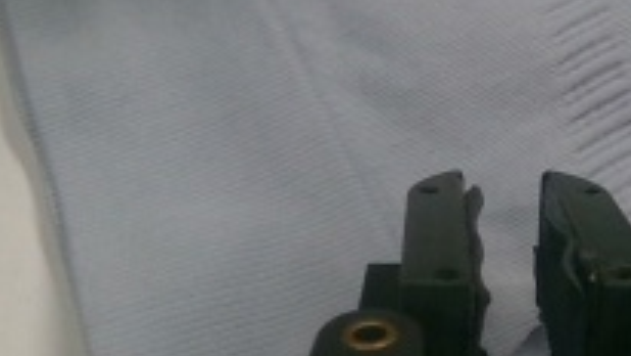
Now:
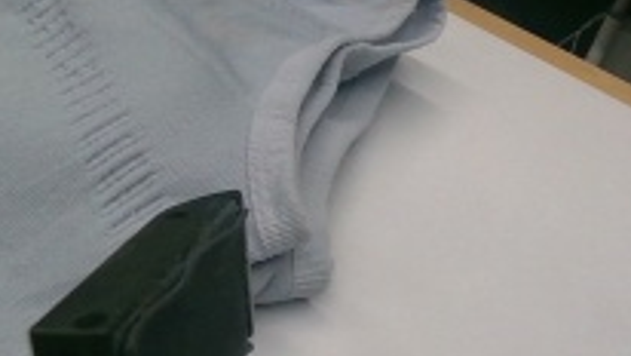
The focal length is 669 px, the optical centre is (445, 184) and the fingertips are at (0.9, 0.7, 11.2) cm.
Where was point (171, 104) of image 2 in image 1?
out of view
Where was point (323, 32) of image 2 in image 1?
out of view
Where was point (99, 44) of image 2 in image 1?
out of view
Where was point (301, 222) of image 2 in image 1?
out of view
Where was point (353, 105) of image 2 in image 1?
out of view
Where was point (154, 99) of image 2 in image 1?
out of view
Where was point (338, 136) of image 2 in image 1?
out of view
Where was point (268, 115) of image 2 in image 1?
out of view
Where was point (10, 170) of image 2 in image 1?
[479, 59]
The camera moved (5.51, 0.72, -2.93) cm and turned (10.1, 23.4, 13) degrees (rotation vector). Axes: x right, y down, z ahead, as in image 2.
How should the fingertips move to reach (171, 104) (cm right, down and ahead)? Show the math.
Match in image 1: out of view, so can't triangulate
Depth ≈ 19.4 cm
Right of the camera = (x − centre x) × depth / focal length = (171 − 445) × 19.4 / 669 = -7.9 cm
Down from the camera = (y − centre y) × depth / focal length = (104 − 184) × 19.4 / 669 = -2.3 cm
Offset = (right, down, depth) − fingertips = (-7.9, -2.3, 19.4) − (0.9, 0.7, 11.2) = (-8.8, -3.0, 8.2) cm
Would the fingertips close on that exact spot? no
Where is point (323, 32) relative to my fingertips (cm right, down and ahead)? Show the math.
Match in image 1: out of view, so can't triangulate
Depth ≈ 28.8 cm
Right of the camera = (x − centre x) × depth / focal length = (323 − 445) × 28.8 / 669 = -5.3 cm
Down from the camera = (y − centre y) × depth / focal length = (32 − 184) × 28.8 / 669 = -6.5 cm
Offset = (right, down, depth) − fingertips = (-5.3, -6.5, 28.8) − (0.9, 0.7, 11.2) = (-6.2, -7.2, 17.6) cm
Would the fingertips close on that exact spot? no
